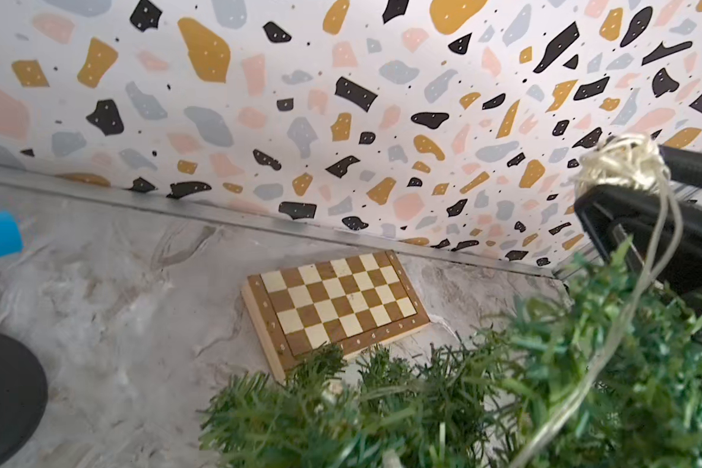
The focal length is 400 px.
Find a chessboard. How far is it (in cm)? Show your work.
Position in the image: (350, 301)
Endpoints: (319, 262), (353, 356)
Span in the image = sqrt((353 - 319)^2 + (356 - 262)^2) = 100 px
True span: about 12.1 cm
Distance from the camera = focal length * true span / span in the image = 400 * 12.1 / 100 = 48.4 cm
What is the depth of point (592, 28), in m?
0.458
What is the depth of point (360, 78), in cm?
44.6
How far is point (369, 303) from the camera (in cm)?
53.4
